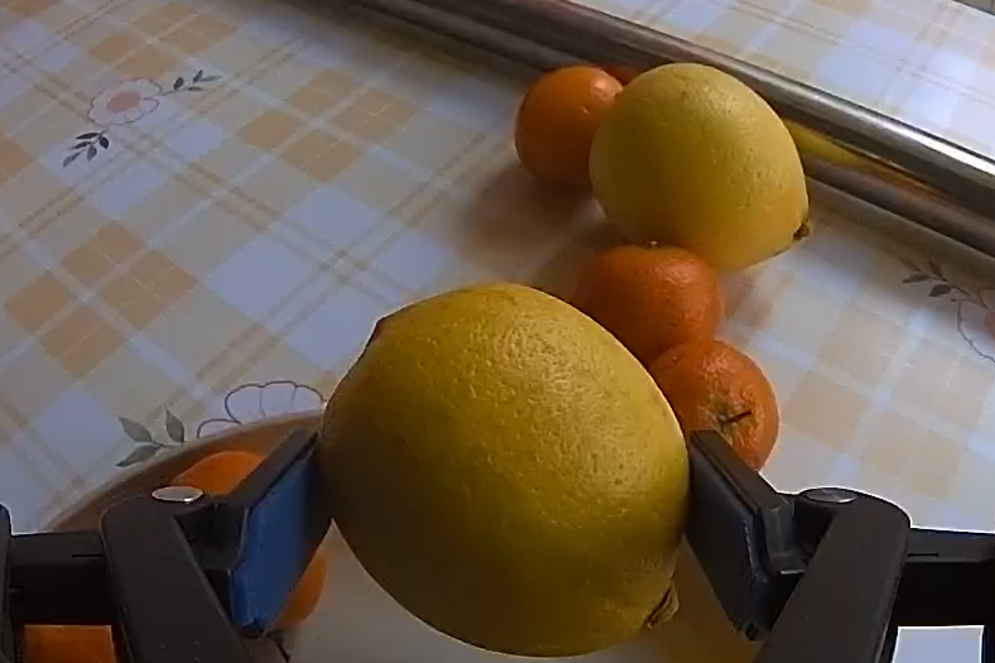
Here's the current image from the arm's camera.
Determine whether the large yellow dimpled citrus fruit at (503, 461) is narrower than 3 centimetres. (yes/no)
No.
